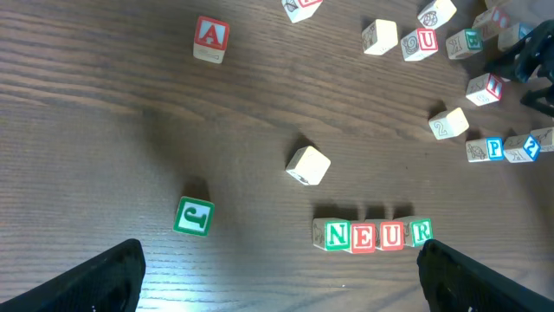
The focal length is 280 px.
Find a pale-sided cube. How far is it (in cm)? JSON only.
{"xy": [379, 35], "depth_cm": 33.4}
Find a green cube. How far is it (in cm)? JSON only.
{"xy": [195, 211], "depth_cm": 24.8}
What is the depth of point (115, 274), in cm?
8.0
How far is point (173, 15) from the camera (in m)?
0.290
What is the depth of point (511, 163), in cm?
42.7
